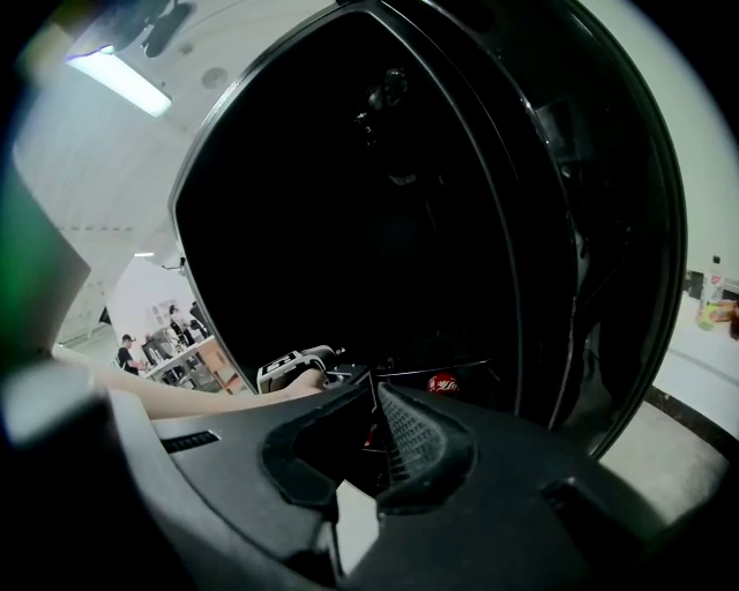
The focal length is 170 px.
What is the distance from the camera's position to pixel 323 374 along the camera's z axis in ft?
0.649

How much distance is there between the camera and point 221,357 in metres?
1.635

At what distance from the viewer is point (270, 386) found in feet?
0.597

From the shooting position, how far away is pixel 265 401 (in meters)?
0.140

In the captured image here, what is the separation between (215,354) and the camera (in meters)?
1.611
